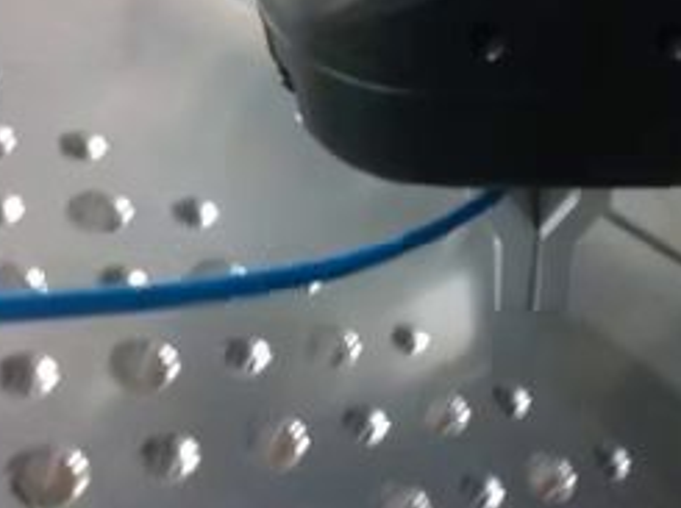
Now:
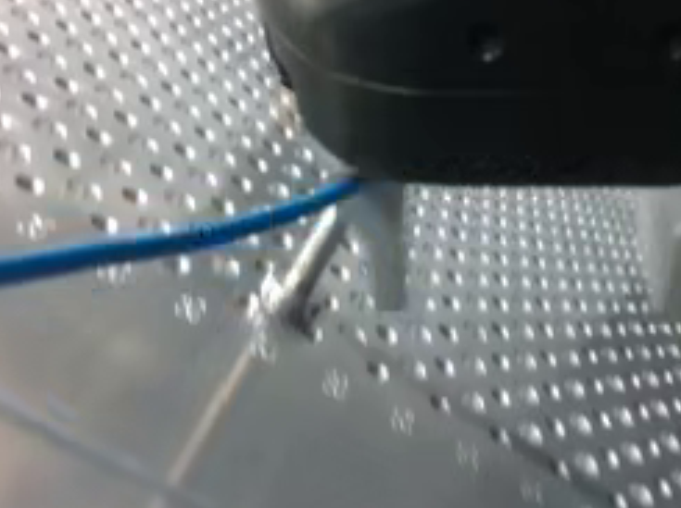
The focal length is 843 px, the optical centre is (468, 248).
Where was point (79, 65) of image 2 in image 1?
out of view
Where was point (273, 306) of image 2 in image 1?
hidden
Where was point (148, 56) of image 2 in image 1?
out of view
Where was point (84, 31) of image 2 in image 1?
out of view
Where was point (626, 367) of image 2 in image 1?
out of view
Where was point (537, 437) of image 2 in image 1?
out of view
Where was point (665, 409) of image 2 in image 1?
out of view
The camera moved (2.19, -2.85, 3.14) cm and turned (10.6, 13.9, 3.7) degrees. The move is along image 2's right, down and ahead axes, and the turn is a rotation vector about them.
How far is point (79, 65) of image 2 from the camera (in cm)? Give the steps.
In image 1: out of view, so can't triangulate
Depth ≈ 27.9 cm
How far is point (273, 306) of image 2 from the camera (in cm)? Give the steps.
In image 1: hidden, so can't triangulate
Depth ≈ 22.8 cm
